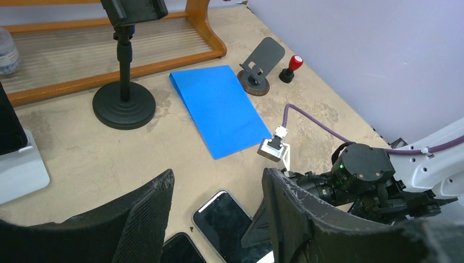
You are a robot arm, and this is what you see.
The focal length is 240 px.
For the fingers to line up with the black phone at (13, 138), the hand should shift 27.9 cm to the left.
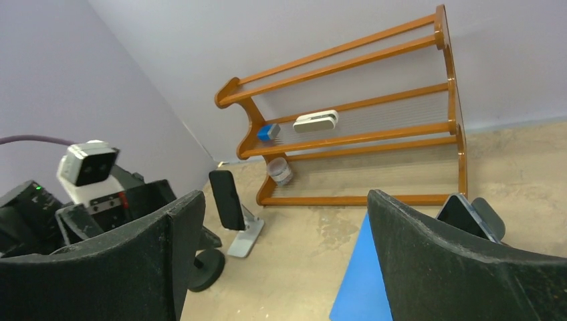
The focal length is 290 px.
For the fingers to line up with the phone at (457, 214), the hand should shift 24.6 cm to the right.
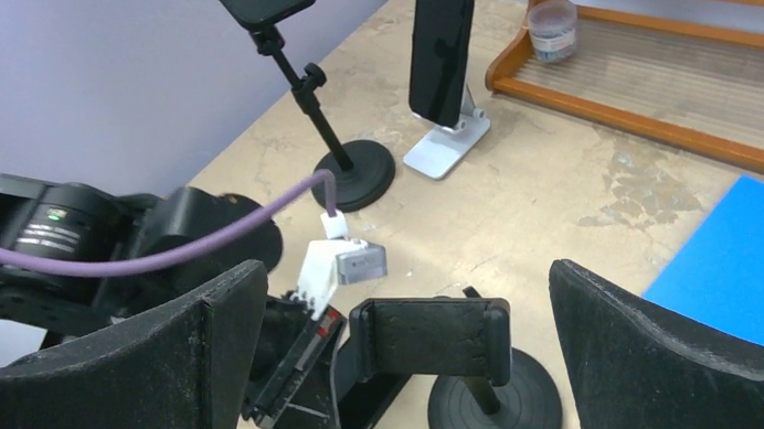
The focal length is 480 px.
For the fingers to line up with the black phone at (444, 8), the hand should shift 3.4 cm to the right.
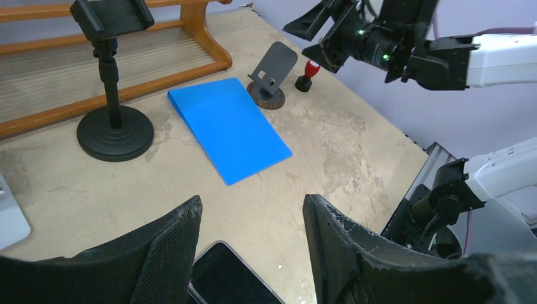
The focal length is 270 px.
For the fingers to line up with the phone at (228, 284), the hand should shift 5.2 cm to the left.
